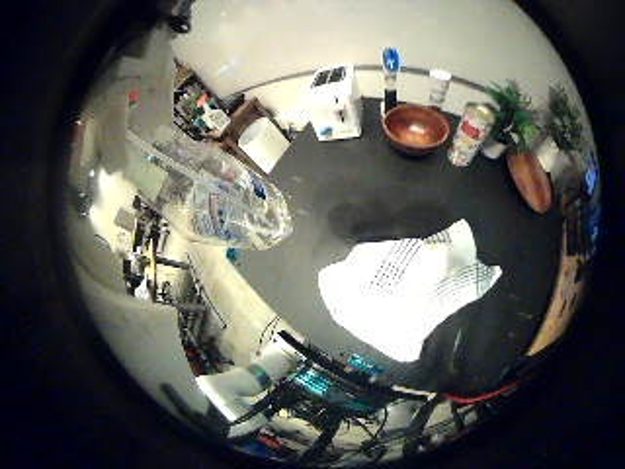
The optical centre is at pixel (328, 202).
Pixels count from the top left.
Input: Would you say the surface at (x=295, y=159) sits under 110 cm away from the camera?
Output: Yes.
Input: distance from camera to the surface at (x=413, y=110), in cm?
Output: Roughly 37.4 cm.
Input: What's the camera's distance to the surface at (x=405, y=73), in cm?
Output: Roughly 43.0 cm.
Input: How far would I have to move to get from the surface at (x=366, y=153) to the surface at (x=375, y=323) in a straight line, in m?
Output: Roughly 0.446 m.
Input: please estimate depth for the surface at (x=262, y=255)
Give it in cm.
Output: Roughly 40.7 cm.
